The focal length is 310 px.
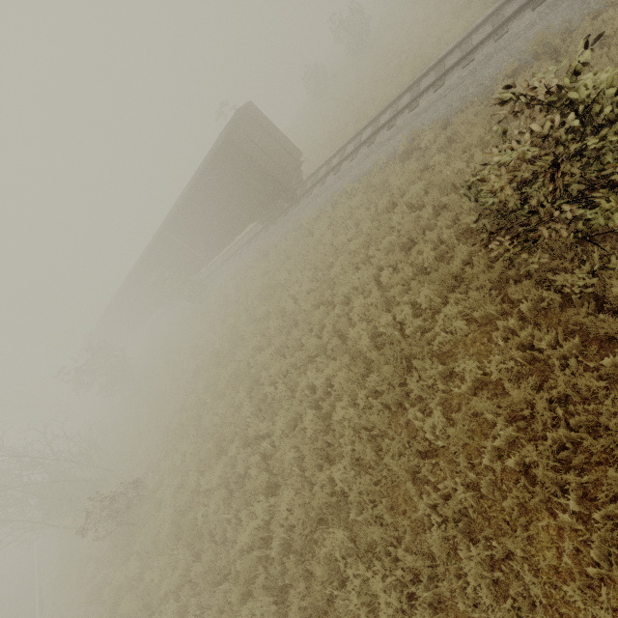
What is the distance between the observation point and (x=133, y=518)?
1242cm

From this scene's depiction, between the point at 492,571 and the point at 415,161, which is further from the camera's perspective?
the point at 415,161

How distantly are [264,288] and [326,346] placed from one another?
7.41 meters

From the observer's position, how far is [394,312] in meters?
7.66

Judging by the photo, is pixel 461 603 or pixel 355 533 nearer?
pixel 461 603

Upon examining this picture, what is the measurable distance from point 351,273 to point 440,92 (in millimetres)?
7526

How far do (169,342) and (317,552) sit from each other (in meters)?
22.8

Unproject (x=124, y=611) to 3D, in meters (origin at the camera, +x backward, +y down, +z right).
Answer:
(-9.49, 9.30, -5.68)

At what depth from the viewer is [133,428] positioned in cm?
2023

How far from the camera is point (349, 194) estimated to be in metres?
13.5

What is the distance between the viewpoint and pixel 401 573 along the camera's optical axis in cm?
449

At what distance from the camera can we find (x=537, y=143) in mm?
3656

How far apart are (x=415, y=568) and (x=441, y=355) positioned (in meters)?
3.53

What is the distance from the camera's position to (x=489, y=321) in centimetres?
591

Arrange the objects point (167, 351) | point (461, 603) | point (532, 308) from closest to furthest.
point (461, 603) < point (532, 308) < point (167, 351)

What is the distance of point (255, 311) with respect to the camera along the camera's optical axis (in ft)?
47.1

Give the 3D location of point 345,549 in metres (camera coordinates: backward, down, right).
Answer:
(-5.52, 4.30, 0.65)

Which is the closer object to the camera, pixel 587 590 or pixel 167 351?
pixel 587 590

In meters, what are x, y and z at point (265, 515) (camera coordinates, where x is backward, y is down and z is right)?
(-7.54, 5.03, -1.07)

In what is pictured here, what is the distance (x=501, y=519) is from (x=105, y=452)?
19.9 meters

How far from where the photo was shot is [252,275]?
17.6 metres

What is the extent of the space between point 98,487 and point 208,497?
501 inches

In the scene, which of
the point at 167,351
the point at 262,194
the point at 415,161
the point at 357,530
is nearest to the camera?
the point at 357,530
